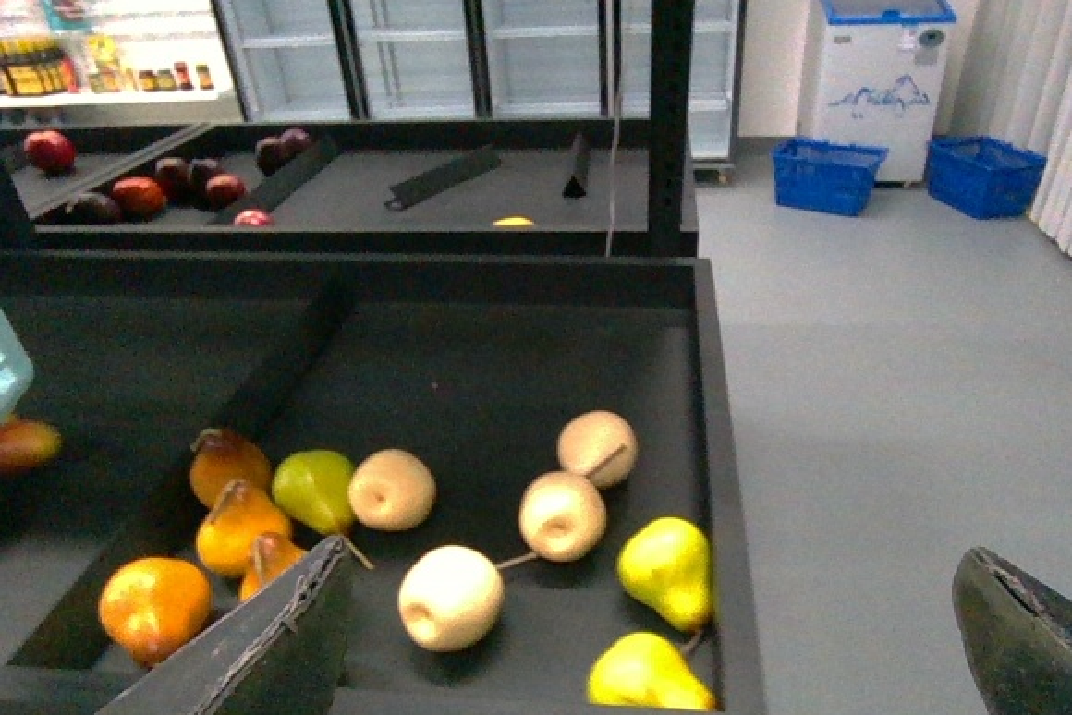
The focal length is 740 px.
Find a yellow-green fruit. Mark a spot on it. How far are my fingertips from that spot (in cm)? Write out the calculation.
Where the fingertips would meet: pixel (649, 569), depth ≈ 10.0 cm
Yellow-green fruit: pixel (662, 562), depth ≈ 57.7 cm
Ahead = object depth - fingertip depth = 57.7 - 10.0 = 47.7 cm
Right of the fingertips ≈ 4.7 cm
Down from the fingertips ≈ 10.2 cm
Straight-line distance = √(ahead² + right² + down²) = √(47.7² + 4.7² + 10.2²) = 49.0 cm
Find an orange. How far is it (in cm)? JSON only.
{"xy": [158, 599], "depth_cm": 55.3}
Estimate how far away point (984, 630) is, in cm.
9.4
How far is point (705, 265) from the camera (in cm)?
100.1
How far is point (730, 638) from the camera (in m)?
0.483
